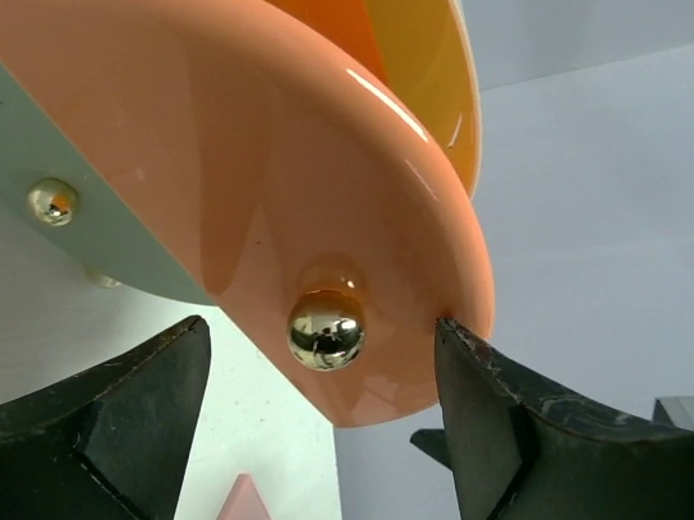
**If I'm looking through this camera, how far away is the pulled-out orange drawer at (323, 178)? Report lengths in metres.**
0.114

**how far away is the pulled-out orange drawer at (323, 178) from pixel (14, 37)
Report lengths in metres.**
0.066

**Which is farther away in this picture, pixel (253, 265) or pixel (151, 90)?**
pixel (253, 265)

**If I'm looking through this camera, how far away is pixel (320, 72)? Report lengths in metres.**
0.099

**Please report the distance between the lens and pixel (460, 256). Report lengths in metres.**
0.122

**Is distance camera to pixel (14, 37) smaller than 0.2 meters? Answer yes or no.**
yes

**Does pixel (42, 79) fall at a range of less than 0.2 meters from the camera? Answer yes or no.**
yes

**distance from camera to pixel (90, 410)? Report lengths in metres.**
0.078

